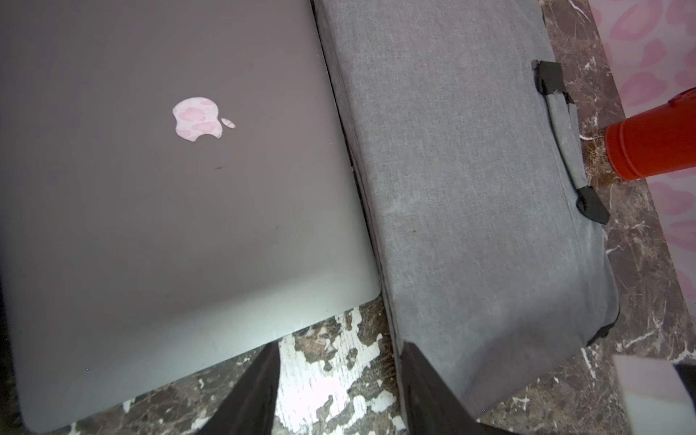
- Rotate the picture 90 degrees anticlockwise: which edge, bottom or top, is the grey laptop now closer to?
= bottom
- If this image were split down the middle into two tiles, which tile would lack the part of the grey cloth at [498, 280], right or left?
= left
